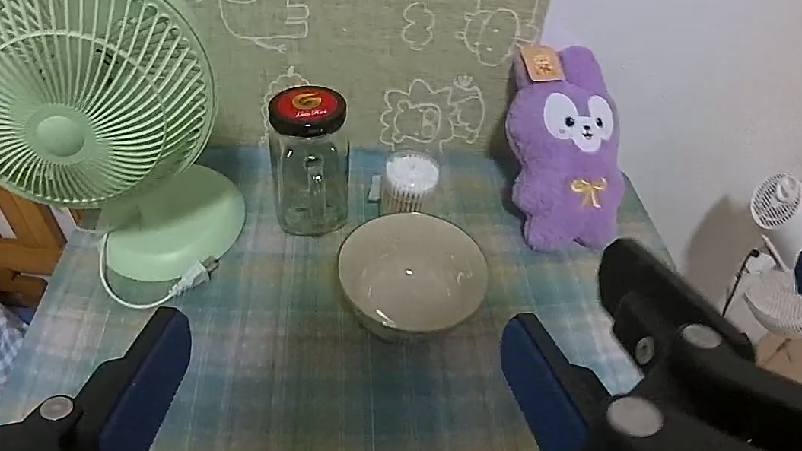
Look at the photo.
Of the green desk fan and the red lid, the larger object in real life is the green desk fan.
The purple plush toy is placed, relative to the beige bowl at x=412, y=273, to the right in this shot.
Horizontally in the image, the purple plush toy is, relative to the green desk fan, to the right.
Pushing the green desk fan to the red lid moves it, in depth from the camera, farther
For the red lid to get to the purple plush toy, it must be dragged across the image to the right.
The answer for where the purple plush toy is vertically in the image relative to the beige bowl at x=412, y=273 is up.
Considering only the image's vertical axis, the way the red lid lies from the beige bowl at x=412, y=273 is up.
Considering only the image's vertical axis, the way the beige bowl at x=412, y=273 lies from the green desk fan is down.
